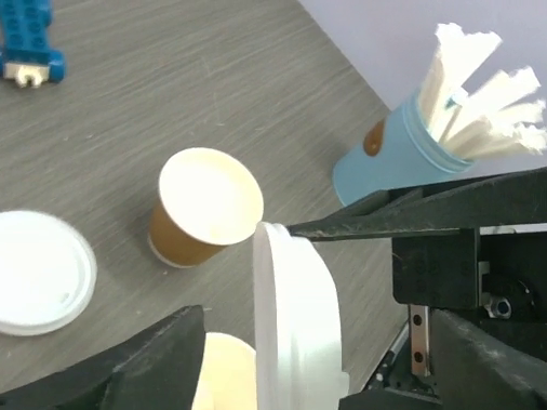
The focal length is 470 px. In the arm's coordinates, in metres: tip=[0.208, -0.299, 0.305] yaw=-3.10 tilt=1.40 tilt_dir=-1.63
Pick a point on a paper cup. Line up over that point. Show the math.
Paper cup: at (208, 211)
Going straight down, the gripper lands at: (316, 318)
Offset right in the image ~ 0.010 m, ignoring height (the point only appears left of the landing spot because of the viewpoint)
Offset up in the image ~ 0.160 m
Image right, in the arm's axes = (cos(yaw), sin(yaw)) = (cos(-3.10), sin(-3.10)) = (-0.999, -0.042)
Image up, in the arm's axes = (-sin(yaw), cos(yaw)) = (0.042, -0.999)
Move = offset right * image right + offset up * image up = 0.010 * (-0.999, -0.042) + 0.160 * (0.042, -0.999) = (-0.003, -0.160) m
New position = tip + move = (0.208, -0.299) + (-0.003, -0.160) = (0.205, -0.459) m
Distance to move = sqrt((-0.003)**2 + (-0.160)**2) = 0.160 m
Lined up already (within 0.02 m)? 0.160 >= 0.02, so no
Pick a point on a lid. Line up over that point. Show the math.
Lid: at (23, 259)
Going straight down, the gripper lands at: (316, 318)
Offset right in the image ~ -0.106 m
Offset up in the image ~ 0.114 m
Image right, in the arm's axes = (cos(yaw), sin(yaw)) = (cos(-3.10), sin(-3.10)) = (-0.999, -0.042)
Image up, in the arm's axes = (-sin(yaw), cos(yaw)) = (0.042, -0.999)
Move = offset right * image right + offset up * image up = -0.106 * (-0.999, -0.042) + 0.114 * (0.042, -0.999) = (0.111, -0.109) m
New position = tip + move = (0.208, -0.299) + (0.111, -0.109) = (0.319, -0.408) m
Distance to move = sqrt(0.111**2 + (-0.109)**2) = 0.156 m
Lined up already (within 0.02 m)? 0.156 >= 0.02, so no
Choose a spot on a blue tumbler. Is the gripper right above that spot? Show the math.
Blue tumbler: at (399, 159)
Going straight down, the gripper lands at: (316, 318)
Offset right in the image ~ 0.203 m
Offset up in the image ~ 0.287 m
Image right, in the arm's axes = (cos(yaw), sin(yaw)) = (cos(-3.10), sin(-3.10)) = (-0.999, -0.042)
Image up, in the arm's axes = (-sin(yaw), cos(yaw)) = (0.042, -0.999)
Move = offset right * image right + offset up * image up = 0.203 * (-0.999, -0.042) + 0.287 * (0.042, -0.999) = (-0.191, -0.295) m
New position = tip + move = (0.208, -0.299) + (-0.191, -0.295) = (0.017, -0.594) m
Distance to move = sqrt((-0.191)**2 + (-0.295)**2) = 0.351 m
Lined up (within 0.02 m)? 0.351 >= 0.02, so no
